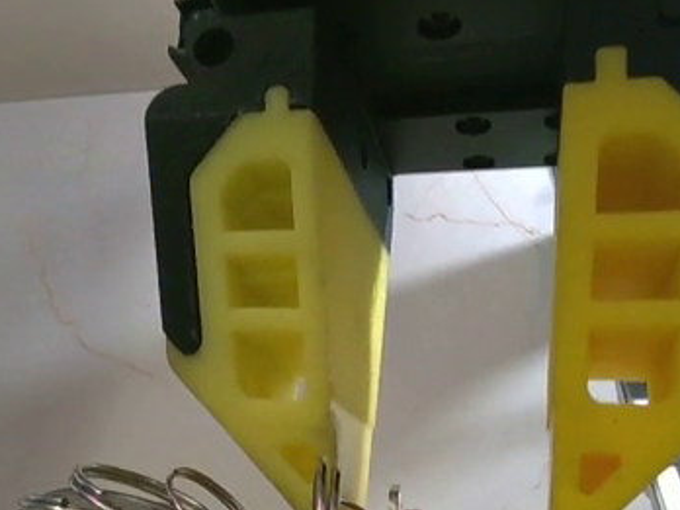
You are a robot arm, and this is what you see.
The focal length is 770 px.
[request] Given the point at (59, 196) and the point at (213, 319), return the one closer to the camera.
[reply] The point at (213, 319).
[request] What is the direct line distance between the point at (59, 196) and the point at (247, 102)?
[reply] 442 millimeters.
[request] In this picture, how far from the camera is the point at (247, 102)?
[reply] 113 millimeters.
